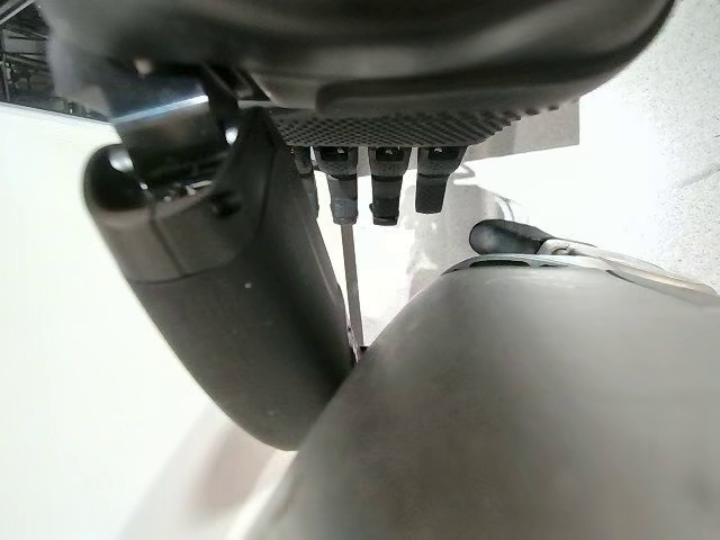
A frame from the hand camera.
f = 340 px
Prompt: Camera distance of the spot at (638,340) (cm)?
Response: 10.5 cm

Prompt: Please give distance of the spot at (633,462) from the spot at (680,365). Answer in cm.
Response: 4.7 cm

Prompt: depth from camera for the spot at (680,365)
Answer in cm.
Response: 9.3 cm

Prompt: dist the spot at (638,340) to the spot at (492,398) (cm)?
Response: 6.4 cm

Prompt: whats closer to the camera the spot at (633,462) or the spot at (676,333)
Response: the spot at (633,462)

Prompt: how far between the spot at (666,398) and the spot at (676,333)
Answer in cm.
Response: 4.5 cm

